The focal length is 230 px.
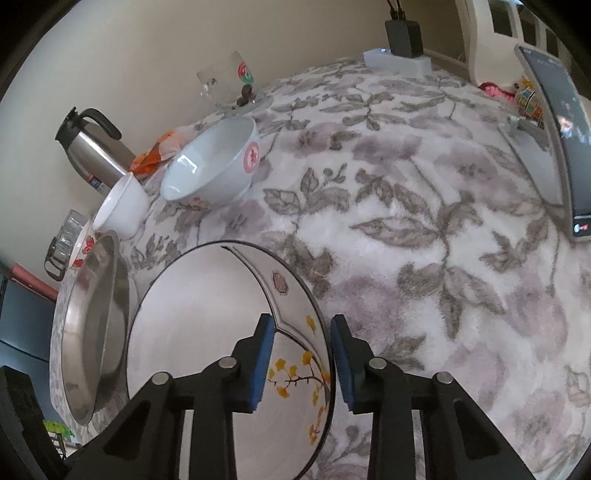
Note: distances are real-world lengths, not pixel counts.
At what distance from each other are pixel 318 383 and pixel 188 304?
0.126m

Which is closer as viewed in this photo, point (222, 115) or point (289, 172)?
point (289, 172)

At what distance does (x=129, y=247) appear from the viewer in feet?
0.916

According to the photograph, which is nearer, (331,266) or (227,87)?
(331,266)

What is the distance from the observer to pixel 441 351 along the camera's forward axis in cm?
10.0

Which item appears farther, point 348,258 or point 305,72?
point 305,72

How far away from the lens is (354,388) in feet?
0.218

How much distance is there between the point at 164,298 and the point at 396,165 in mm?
225

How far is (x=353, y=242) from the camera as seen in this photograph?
0.486 ft

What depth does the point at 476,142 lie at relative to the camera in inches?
5.59

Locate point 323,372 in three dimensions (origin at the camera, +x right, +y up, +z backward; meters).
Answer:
(0.011, -0.054, -0.100)

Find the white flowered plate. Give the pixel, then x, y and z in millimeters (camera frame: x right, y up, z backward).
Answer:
(207, 332), at (-70, -55, -157)

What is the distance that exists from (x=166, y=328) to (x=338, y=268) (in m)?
0.152

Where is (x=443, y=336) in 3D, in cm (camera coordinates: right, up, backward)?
(8.0, -4.2, -10.3)

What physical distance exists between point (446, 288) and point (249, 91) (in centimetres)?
39.9

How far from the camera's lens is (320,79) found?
29.9 cm

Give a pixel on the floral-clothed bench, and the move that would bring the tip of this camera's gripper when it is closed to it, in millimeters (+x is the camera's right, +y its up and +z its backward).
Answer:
(425, 259), offset (76, 37, 5)

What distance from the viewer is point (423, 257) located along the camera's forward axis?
4.94 inches

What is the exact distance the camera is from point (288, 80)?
13.56 inches
